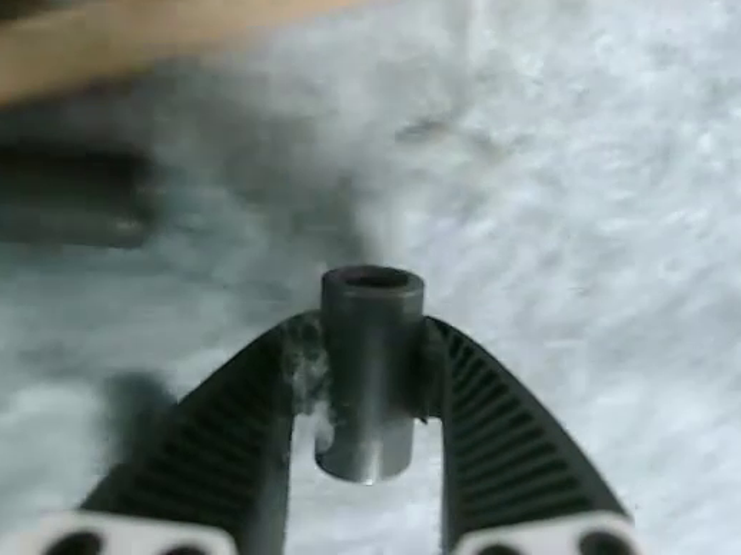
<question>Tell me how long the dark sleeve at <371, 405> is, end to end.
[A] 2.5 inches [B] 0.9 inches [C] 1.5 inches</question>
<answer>[C] 1.5 inches</answer>
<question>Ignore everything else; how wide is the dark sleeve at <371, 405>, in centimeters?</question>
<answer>1.6 centimeters</answer>
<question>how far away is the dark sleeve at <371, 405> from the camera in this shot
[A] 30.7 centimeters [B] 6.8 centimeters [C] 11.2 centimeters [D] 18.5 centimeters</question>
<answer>[C] 11.2 centimeters</answer>
